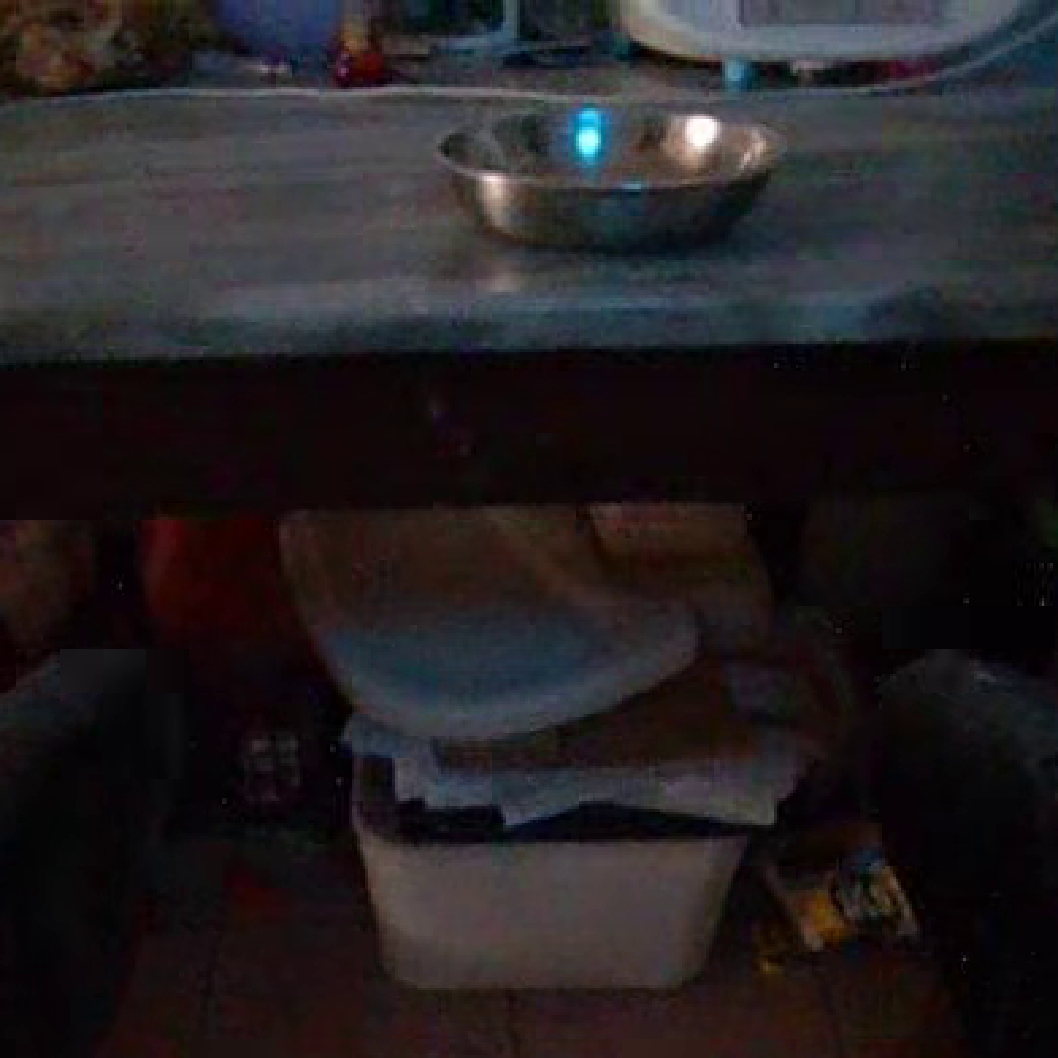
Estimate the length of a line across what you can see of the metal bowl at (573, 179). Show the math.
Actual span ≈ 12.2 cm
Edge pixels: (453, 179), (767, 179)
Span in pixels = 767 − 453 = 314 px
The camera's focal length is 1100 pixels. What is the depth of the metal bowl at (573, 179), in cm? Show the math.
Distance = focal length × actual span / span in pixels = 1100 × 12.2 / 314 = 42.7 cm
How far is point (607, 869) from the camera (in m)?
0.890
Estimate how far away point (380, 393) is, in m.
0.414
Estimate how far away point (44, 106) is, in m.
0.694
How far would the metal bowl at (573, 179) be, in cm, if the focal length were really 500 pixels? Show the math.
Distance = focal length × actual span / span in pixels = 500 × 12.2 / 314 = 19.4 cm
